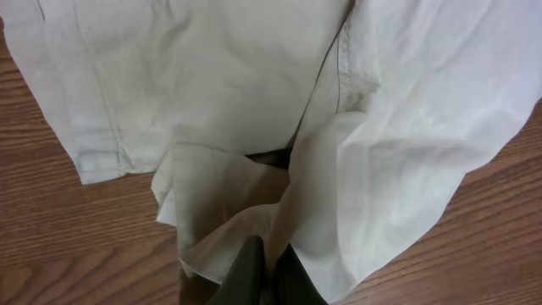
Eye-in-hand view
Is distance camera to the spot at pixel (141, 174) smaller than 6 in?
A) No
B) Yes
A
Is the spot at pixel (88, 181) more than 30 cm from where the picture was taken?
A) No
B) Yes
A
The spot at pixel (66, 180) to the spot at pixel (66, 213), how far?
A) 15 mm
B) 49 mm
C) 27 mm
C
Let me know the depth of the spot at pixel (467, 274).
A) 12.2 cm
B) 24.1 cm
B
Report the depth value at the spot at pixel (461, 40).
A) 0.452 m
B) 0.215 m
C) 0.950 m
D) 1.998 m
B
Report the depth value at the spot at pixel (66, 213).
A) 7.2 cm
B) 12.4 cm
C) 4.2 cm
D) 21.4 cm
D
